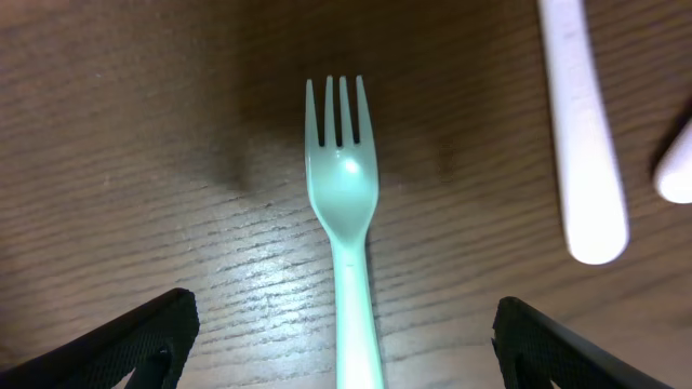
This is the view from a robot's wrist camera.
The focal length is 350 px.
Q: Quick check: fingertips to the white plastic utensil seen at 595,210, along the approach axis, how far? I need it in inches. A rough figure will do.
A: 2 inches.
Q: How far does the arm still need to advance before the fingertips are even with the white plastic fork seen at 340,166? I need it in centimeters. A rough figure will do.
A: 5 centimeters.
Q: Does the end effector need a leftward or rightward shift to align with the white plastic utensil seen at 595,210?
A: Right.
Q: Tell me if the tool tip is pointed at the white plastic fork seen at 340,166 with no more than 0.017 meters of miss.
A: Nope.
